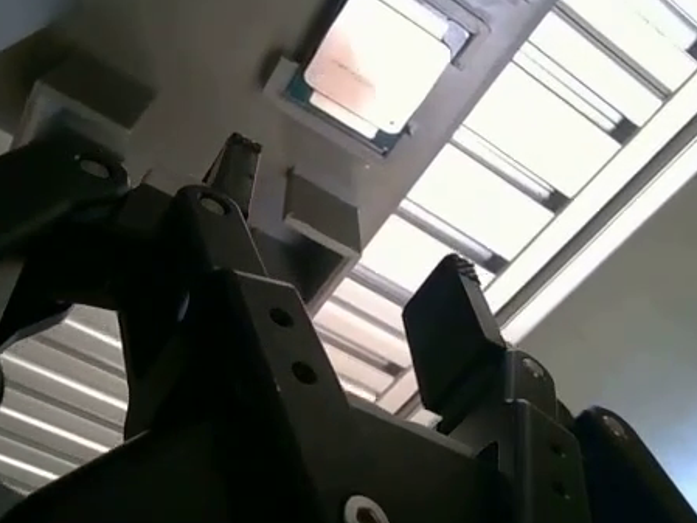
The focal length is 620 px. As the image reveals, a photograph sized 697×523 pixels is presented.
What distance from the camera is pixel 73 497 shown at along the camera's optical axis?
6.0cm

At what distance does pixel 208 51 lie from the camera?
0.736ft

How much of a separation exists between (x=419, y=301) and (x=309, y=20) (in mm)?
122

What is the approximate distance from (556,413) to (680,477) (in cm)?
192.5

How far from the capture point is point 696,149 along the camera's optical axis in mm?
262

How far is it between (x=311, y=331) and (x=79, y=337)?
25.4cm

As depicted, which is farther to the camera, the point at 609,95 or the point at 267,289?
the point at 609,95

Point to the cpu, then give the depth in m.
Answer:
[376, 61], 0.215 m

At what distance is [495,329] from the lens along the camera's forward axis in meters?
0.13

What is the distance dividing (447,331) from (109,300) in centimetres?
7.3

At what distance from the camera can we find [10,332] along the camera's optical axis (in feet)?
0.29

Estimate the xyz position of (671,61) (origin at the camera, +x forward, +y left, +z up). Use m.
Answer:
(0.242, -0.127, 0.079)

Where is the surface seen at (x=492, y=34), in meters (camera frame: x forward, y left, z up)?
(0.224, -0.053, 0.083)

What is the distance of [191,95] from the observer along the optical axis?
23.3 cm

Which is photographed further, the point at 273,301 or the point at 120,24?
the point at 120,24

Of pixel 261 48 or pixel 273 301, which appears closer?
pixel 273 301

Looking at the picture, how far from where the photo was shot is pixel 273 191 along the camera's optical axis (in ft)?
0.85

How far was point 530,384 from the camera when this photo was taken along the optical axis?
115 millimetres
